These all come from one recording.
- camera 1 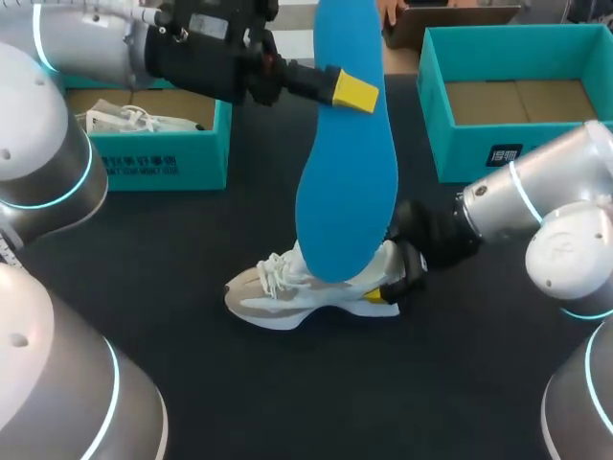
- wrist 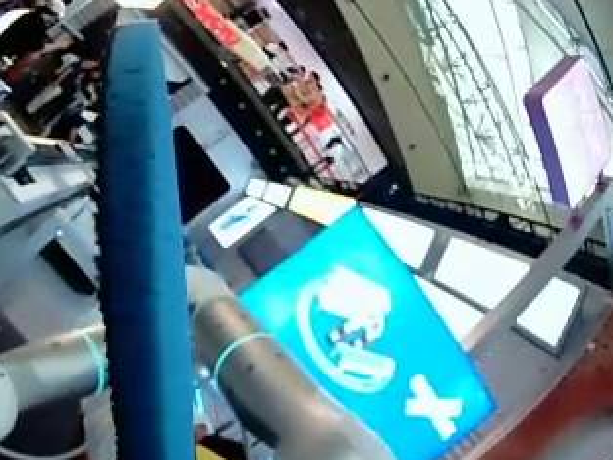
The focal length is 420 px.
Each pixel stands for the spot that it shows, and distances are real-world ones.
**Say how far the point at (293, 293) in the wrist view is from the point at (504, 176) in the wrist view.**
14.7 ft

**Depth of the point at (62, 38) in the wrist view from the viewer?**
14.7 ft

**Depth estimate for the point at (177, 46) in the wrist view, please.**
21.5 ft

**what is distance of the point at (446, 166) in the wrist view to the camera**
19.3 ft

